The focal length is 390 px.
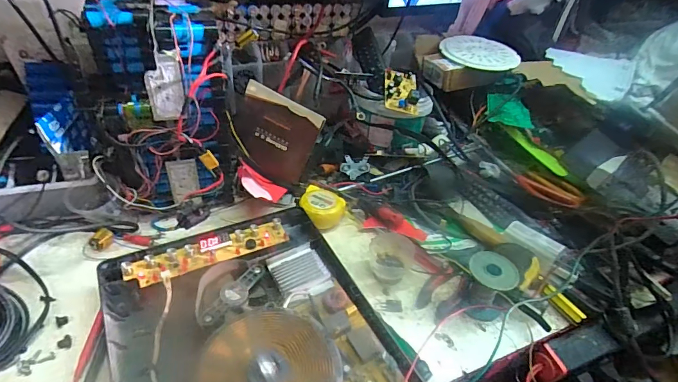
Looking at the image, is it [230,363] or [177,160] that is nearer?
[230,363]

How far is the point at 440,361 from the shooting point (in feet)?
1.52

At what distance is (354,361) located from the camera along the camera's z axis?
42.0 centimetres

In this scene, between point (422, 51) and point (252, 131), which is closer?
point (252, 131)

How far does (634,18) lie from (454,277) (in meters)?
0.64

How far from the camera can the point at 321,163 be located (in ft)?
2.30

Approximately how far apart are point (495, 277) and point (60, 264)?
0.56 m

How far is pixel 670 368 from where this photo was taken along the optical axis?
0.69 m

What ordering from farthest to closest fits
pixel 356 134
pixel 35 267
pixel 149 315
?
pixel 356 134 > pixel 35 267 > pixel 149 315

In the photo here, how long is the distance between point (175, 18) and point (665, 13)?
81.7 cm

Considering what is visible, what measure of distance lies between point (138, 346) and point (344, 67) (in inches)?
20.63

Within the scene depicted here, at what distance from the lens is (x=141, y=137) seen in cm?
51.1

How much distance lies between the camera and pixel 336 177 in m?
0.68

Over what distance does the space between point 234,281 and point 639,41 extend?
809 millimetres

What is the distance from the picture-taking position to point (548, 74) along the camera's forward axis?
2.240 ft

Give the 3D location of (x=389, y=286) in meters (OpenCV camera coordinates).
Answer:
(0.069, 0.131, 0.543)

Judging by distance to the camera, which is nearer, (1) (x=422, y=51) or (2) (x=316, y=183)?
(2) (x=316, y=183)

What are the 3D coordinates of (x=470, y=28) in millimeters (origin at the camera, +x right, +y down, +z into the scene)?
(263, -325, 792)

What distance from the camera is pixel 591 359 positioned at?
49.4 cm

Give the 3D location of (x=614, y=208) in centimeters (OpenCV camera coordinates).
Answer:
(40.0, 2.6, 57.3)

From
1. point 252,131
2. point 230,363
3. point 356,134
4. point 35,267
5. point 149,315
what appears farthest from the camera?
point 356,134

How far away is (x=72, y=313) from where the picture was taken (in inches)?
18.38

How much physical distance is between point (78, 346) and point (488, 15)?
877 millimetres
